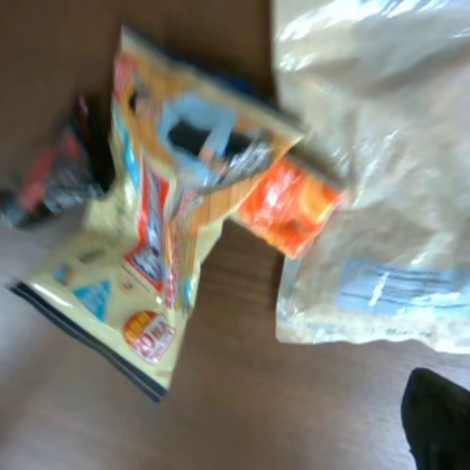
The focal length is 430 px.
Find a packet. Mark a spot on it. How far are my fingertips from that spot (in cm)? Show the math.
Where the fingertips would meet: at (195, 389), depth ≈ 9.5 cm
Packet: at (197, 137), depth ≈ 24.7 cm
Forward = object depth − fingertip depth = 24.7 − 9.5 = 15.2 cm
Right of the fingertips ≈ 0.1 cm
Down from the fingertips ≈ -9.1 cm
Straight-line distance = √(forward² + right² + down²) = √(15.2² + 0.1² + (-9.1)²) = 17.7 cm
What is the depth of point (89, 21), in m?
0.309
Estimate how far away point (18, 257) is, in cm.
38.2
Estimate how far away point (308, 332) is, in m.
0.293
